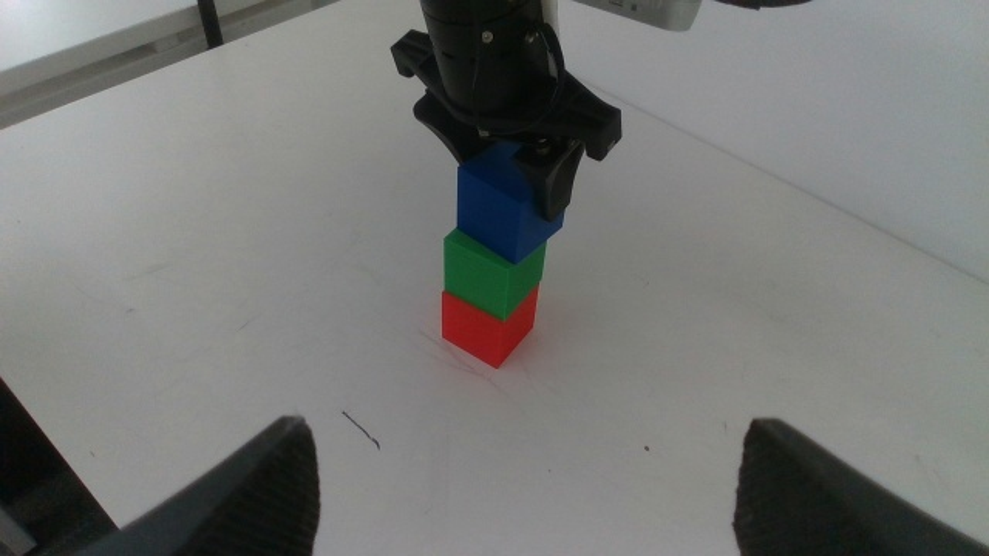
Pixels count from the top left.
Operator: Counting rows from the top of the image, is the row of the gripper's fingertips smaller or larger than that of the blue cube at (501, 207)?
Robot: The row number is larger for the gripper's fingertips.
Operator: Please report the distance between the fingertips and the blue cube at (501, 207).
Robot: From the fingertips, the distance to the blue cube at (501, 207) comes to 29.8 centimeters.
